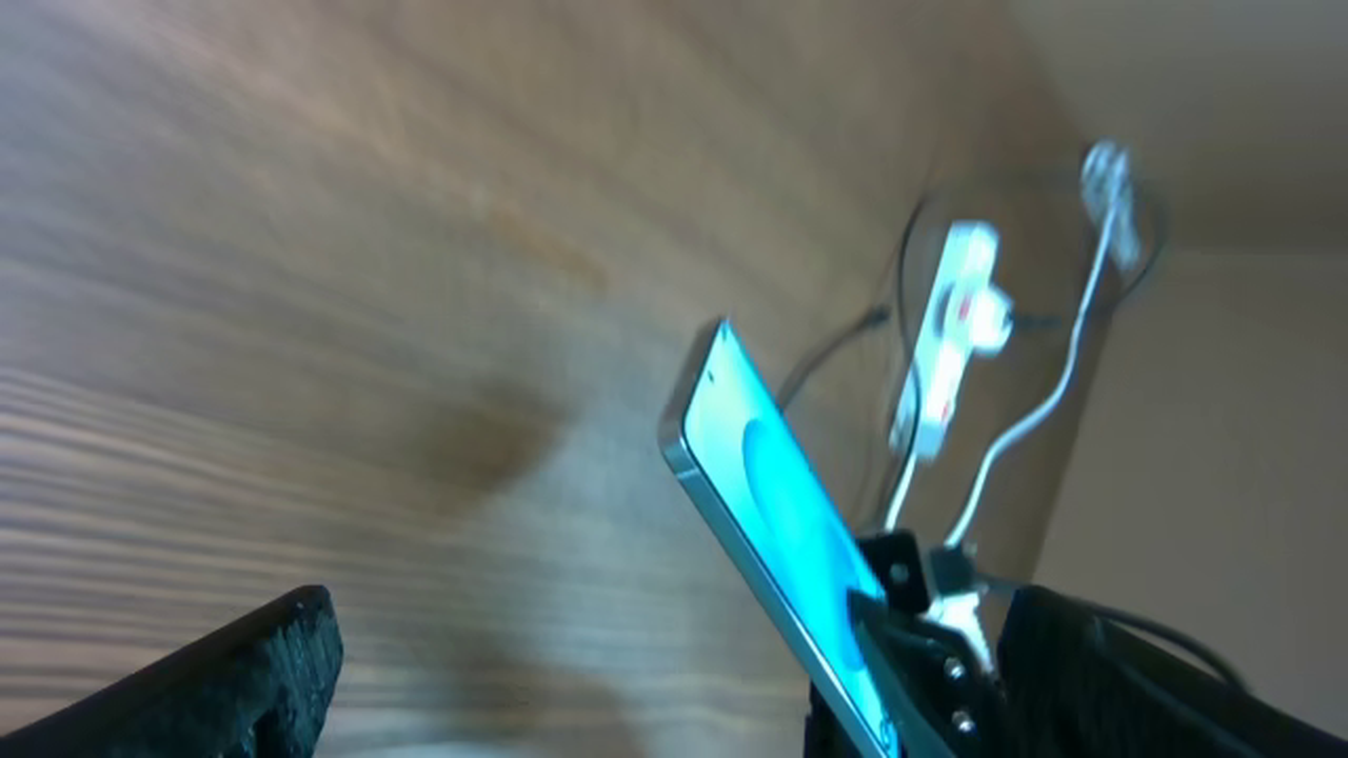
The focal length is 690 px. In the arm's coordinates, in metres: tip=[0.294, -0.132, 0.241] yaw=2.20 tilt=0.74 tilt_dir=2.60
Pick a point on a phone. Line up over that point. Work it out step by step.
Phone: pixel (727, 443)
Going straight down, the gripper lands at: (289, 370)
Offset right in the picture ≈ 0.071 m
Offset up in the picture ≈ -0.001 m
Picture right, in the arm's axes = (cos(yaw), sin(yaw)) = (cos(2.20), sin(2.20)) = (-0.589, 0.808)
Picture up, in the arm's axes = (-sin(yaw), cos(yaw)) = (-0.808, -0.589)
Move = offset right · picture right + offset up · picture up = 0.071 · (-0.589, 0.808) + (-0.001) · (-0.808, -0.589) = (-0.041, 0.058) m
New position = tip + move = (0.294, -0.132) + (-0.041, 0.058) = (0.253, -0.074) m
Length of the move = √((-0.041)² + 0.058²) = 0.071 m
Lined up before moving (within 0.02 m)? 0.071 ≥ 0.02, so no
